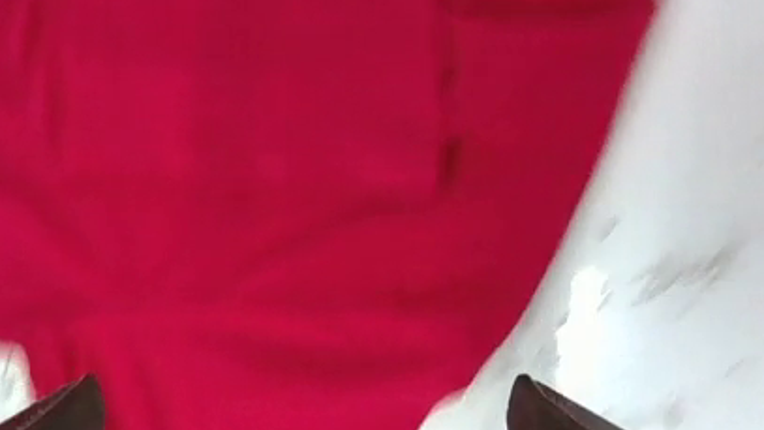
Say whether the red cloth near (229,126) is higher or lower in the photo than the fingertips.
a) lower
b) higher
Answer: b
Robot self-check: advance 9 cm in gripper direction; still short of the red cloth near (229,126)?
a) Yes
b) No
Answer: a
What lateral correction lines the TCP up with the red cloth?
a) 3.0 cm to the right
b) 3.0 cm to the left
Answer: b
